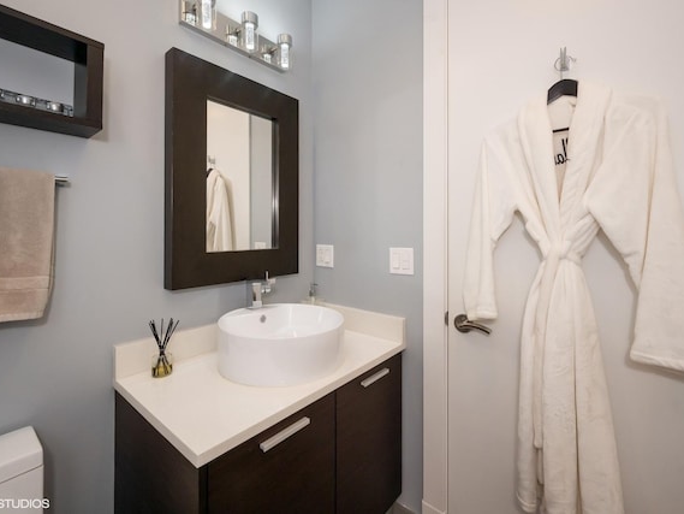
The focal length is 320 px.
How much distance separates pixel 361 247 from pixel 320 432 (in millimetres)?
790

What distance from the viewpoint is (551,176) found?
3.21 ft

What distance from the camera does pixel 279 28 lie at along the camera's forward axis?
1505mm

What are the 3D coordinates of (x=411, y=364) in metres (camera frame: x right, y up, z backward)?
(0.29, -0.45, -1.37)

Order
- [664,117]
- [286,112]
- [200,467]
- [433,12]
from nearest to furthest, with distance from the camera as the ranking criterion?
[200,467] → [664,117] → [433,12] → [286,112]

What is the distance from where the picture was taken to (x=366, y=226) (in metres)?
1.46

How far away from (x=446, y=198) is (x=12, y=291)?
53.4 inches

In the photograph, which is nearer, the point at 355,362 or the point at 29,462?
the point at 29,462

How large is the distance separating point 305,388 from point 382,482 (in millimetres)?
653

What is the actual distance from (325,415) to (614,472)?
817 millimetres

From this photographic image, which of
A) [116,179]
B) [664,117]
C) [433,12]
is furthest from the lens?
[433,12]

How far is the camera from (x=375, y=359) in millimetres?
1191

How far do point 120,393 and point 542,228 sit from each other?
1412 mm

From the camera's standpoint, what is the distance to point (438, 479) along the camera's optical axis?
129 cm

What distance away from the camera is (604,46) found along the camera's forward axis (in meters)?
0.95

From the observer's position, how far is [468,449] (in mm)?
1236

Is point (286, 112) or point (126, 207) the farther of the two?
point (286, 112)

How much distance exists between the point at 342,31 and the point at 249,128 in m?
0.68

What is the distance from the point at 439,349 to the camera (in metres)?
1.27

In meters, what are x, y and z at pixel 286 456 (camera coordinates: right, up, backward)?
(-0.15, -0.54, -0.86)

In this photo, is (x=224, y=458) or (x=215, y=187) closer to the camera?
(x=224, y=458)

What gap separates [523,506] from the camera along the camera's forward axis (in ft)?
3.37

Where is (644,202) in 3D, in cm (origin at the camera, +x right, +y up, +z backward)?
(81, 14, -87)
